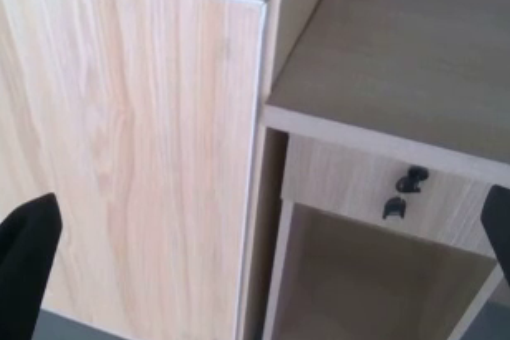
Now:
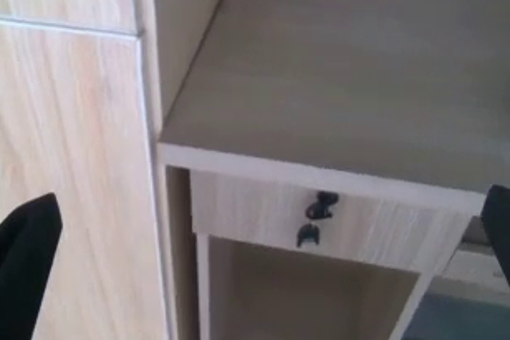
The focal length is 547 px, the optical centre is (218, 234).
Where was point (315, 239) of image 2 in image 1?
[401, 213]
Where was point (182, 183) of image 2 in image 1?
[279, 147]
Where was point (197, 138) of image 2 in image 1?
[301, 104]
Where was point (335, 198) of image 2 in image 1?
[425, 174]
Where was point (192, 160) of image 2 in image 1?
[294, 124]
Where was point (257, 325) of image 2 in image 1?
[319, 308]
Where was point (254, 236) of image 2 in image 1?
[339, 206]
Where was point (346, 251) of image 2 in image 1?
[428, 230]
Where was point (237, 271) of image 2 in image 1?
[304, 255]
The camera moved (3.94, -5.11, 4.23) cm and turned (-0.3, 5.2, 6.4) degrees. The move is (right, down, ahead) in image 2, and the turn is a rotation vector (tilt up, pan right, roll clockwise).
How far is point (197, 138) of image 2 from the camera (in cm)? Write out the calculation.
Match in image 1: (301, 104)
Lens distortion: small
Without the rotation = (301, 104) rotated by (0.3, -5.2, -6.4) degrees = (236, 96)
Disparity in y = 96 - 138 = -42 px
Pixels from centre = 96 - 234 = -138 px
Depth = (focal length * move down - pixels from centre * move ahead) / disparity = (547 * (-5.11) - (-138) * 4.23) / (-42) = (-2795.17 - (-583.74)) / (-42) = -2211.43 / (-42) = 52.7 cm
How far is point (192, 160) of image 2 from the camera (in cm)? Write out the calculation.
Match in image 1: (294, 124)
Lens distortion: small
Without the rotation = (294, 124) rotated by (0.3, -5.2, -6.4) degrees = (231, 117)
Disparity in y = 117 - 160 = -43 px
Pixels from centre = 117 - 234 = -117 px
Depth = (focal length * move down - pixels from centre * move ahead) / disparity = (547 * (-5.11) - (-117) * 4.23) / (-43) = (-2795.17 - (-494.91)) / (-43) = -2300.26 / (-43) = 53.5 cm
